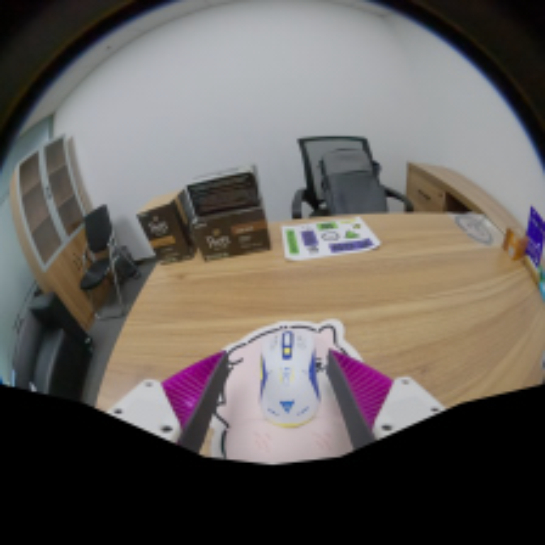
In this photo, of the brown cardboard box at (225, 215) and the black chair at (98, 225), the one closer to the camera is the brown cardboard box.
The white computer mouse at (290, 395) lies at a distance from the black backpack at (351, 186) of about 40 in.
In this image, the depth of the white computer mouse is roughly 7 in.
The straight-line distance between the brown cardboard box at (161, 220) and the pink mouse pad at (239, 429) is 16 in.
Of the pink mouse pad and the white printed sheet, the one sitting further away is the white printed sheet.
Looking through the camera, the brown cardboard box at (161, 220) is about 16 in away.
